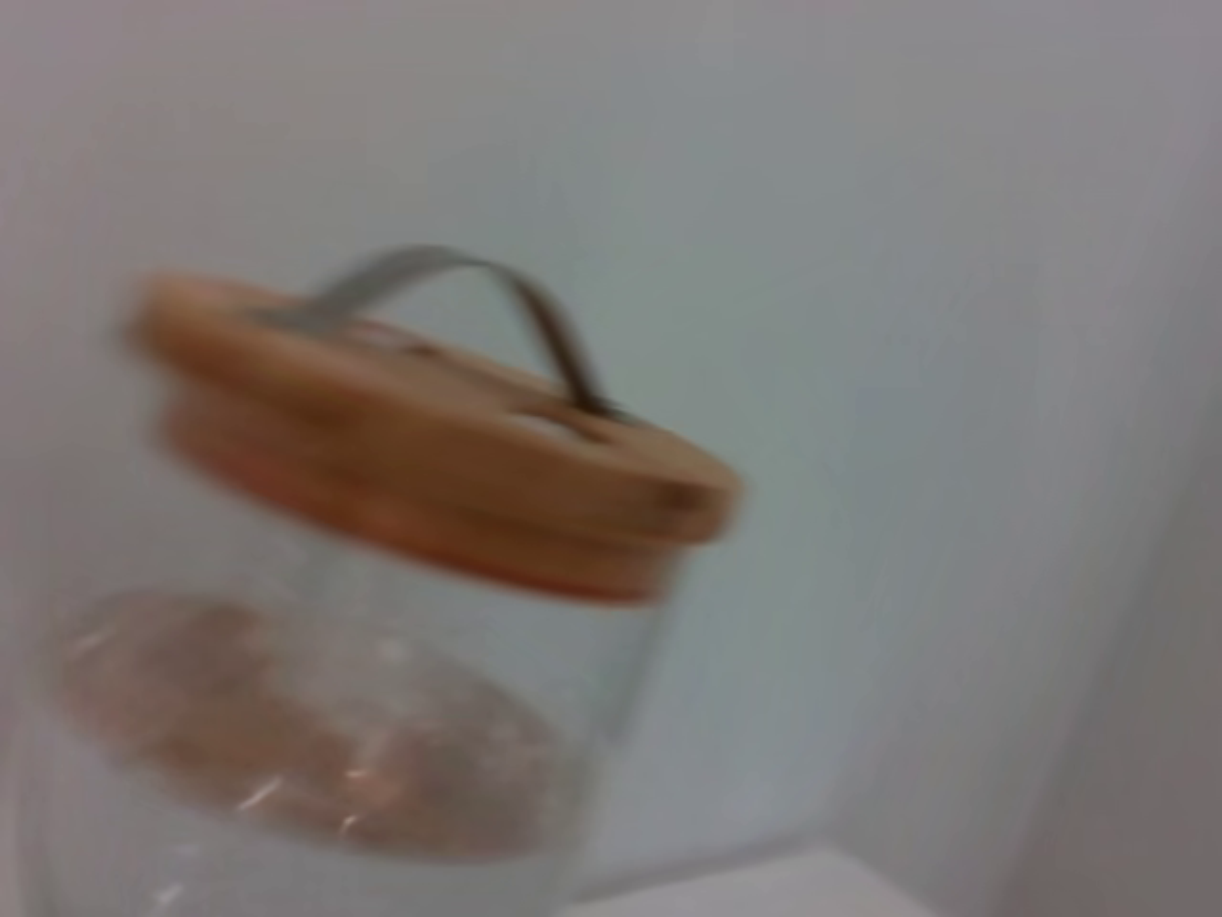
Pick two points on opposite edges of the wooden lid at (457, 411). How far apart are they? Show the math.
Real size ≈ 13.4 cm
Edges: (141, 306), (732, 503)
Size in the image = sqrt((732 - 141)^2 + (503 - 306)^2) = 623 px
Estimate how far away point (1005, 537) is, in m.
0.89
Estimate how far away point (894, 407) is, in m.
0.71
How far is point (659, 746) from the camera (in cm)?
69.7
